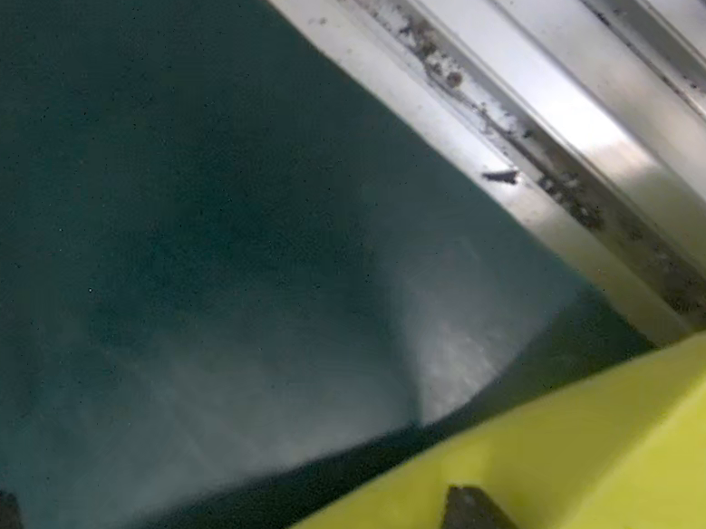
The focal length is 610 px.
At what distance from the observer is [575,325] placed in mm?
123

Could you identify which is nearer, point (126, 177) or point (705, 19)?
point (126, 177)

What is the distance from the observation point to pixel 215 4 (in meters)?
0.096

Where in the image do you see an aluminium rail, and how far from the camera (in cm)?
[513,28], 11.7 cm

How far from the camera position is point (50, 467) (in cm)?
11.2

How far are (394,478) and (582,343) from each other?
0.041 meters

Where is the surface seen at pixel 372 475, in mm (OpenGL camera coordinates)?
(2, -36, -124)

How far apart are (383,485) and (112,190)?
0.216 feet

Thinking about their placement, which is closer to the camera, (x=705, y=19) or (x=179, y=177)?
(x=179, y=177)

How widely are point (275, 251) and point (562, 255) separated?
55 mm

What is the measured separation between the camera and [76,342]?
106 mm

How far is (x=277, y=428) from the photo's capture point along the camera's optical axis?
118 mm

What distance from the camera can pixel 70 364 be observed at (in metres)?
0.107

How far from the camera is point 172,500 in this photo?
11.8cm

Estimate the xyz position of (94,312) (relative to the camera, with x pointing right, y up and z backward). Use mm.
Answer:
(-47, -8, -105)

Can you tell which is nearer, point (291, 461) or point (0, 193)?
point (0, 193)

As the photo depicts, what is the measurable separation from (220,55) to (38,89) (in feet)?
0.104

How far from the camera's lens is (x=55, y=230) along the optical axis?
0.328 ft
